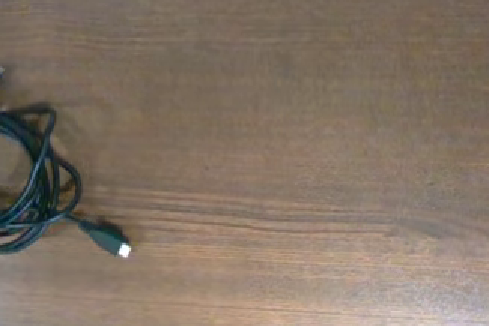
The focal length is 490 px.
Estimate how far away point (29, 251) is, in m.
0.463
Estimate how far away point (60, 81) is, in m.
0.472
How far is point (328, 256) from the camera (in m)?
0.442
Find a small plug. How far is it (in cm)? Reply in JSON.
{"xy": [104, 232], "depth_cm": 44.7}
